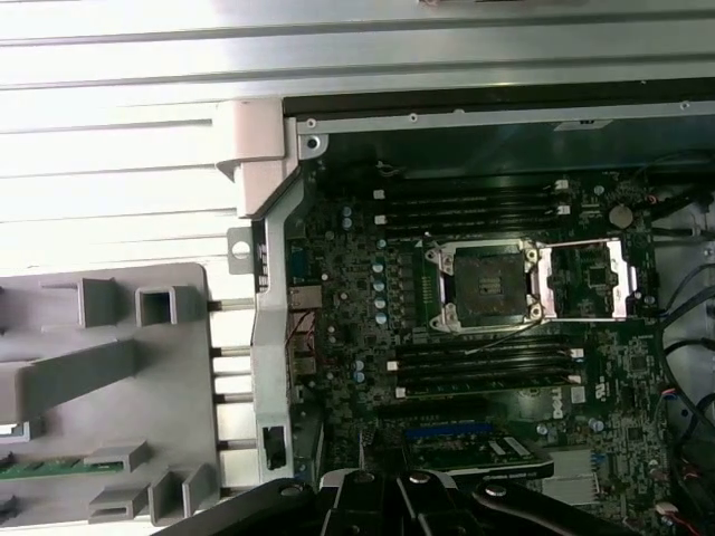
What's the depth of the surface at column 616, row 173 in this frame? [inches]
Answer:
14.6 in
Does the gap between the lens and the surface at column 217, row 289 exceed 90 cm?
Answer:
No
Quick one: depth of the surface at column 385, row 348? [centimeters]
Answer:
36.1 cm
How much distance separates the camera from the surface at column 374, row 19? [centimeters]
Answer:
39.0 cm
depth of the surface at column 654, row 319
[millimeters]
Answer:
368 mm
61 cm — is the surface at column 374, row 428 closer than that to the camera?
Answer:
Yes
